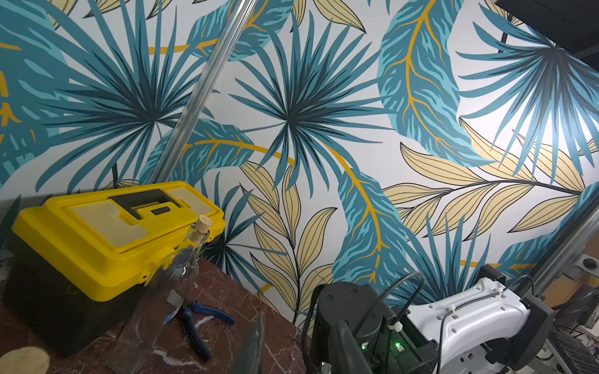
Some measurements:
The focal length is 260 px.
**Which is closer to where the photo was taken from, the cork near (14, 372) or the point at (379, 137)?**
Pretty sure it's the cork near (14, 372).

**How much distance separates the camera from the point at (552, 65) (mm)?**
Approximately 622 millimetres.

**I'd like to know how much farther the point at (122, 108) is than the point at (87, 272) from where the camera is. Report lengths in mm.**
My estimate is 222 millimetres.

**How far away does the point at (150, 2) sit from the point where this was shot (mm)?**
Approximately 491 millimetres.

